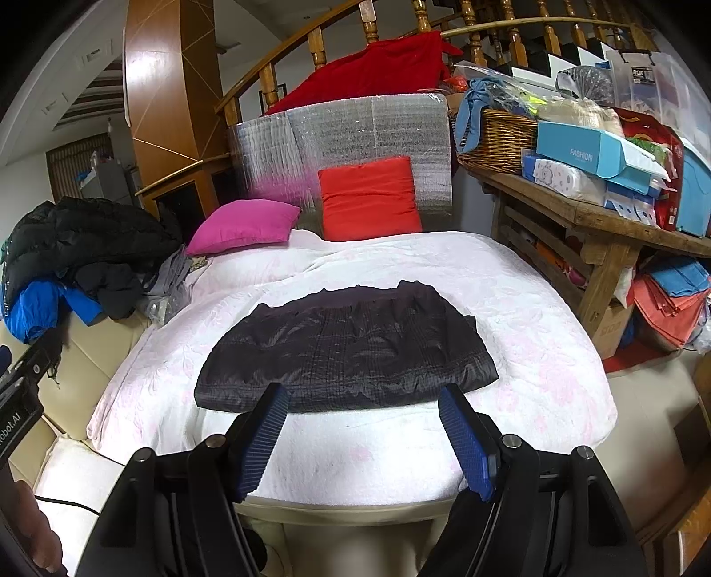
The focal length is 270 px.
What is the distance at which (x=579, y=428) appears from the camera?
30.9cm

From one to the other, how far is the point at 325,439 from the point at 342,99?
1201mm

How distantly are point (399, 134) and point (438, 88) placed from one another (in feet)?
0.929

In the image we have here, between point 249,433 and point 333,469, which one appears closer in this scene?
point 249,433

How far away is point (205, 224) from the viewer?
83.5 cm

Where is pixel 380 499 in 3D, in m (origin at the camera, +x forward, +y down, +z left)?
(0.326, 0.271, -0.029)

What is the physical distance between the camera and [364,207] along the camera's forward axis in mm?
1033

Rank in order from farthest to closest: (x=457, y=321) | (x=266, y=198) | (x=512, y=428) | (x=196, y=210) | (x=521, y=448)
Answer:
1. (x=266, y=198)
2. (x=196, y=210)
3. (x=457, y=321)
4. (x=512, y=428)
5. (x=521, y=448)

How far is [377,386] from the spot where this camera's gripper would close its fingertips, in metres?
0.261

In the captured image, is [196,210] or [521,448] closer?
[521,448]

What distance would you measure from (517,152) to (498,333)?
591mm

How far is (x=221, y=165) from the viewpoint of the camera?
1.005 metres

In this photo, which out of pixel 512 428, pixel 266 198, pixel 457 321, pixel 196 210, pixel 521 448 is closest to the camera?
pixel 521 448

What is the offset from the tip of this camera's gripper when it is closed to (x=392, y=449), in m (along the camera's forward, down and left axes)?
(0.232, 0.164, -0.047)

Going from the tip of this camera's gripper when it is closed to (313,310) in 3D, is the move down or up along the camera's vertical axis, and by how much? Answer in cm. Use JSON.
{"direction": "up", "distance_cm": 3.9}

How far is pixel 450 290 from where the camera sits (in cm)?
64.9

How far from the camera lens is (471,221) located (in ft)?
4.033

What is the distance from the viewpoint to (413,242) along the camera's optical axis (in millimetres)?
915

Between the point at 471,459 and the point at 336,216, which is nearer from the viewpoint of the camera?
the point at 471,459

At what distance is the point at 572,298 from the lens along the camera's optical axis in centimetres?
71.0

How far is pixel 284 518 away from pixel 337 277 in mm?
633

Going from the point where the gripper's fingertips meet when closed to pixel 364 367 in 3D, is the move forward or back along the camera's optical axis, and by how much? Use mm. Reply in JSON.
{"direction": "forward", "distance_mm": 274}

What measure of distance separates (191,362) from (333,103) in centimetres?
109.9

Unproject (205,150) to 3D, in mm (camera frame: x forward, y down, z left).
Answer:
(898, -708, 675)

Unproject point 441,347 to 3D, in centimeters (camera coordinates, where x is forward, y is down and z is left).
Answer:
(42.0, 5.7, -12.9)

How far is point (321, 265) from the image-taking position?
87.5 centimetres

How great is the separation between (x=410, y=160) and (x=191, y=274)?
1.013 m
